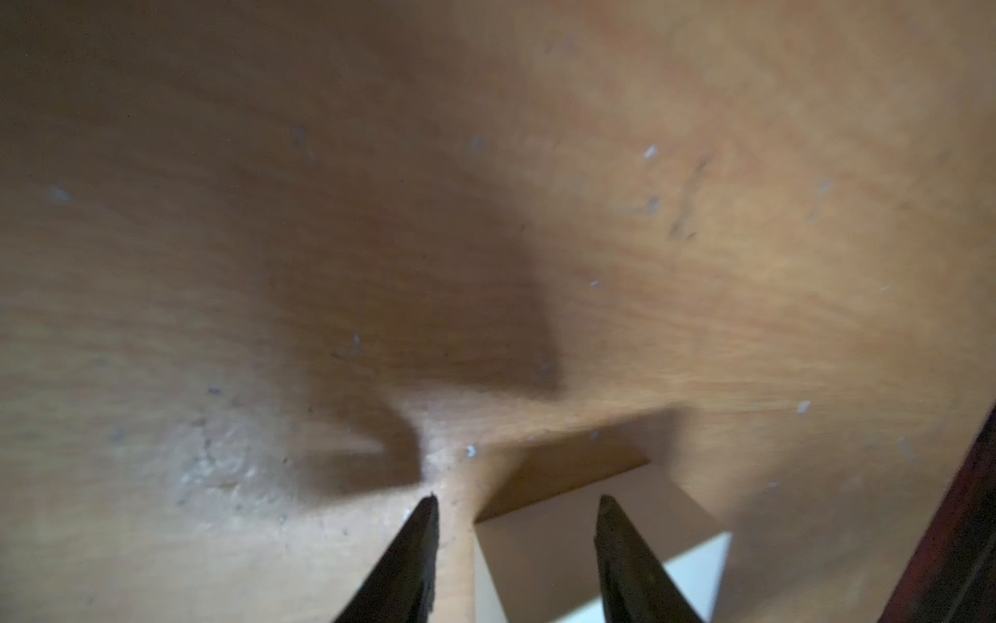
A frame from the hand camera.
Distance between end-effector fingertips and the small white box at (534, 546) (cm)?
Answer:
2.3 cm.
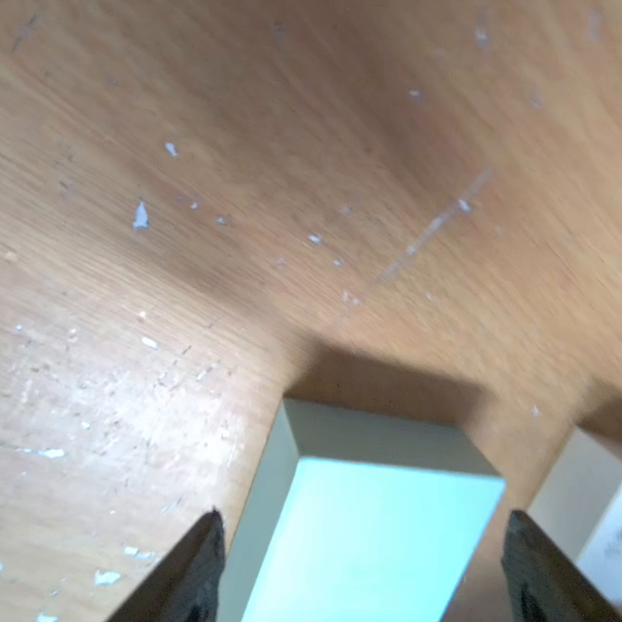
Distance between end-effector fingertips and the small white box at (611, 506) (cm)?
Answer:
17.6 cm.
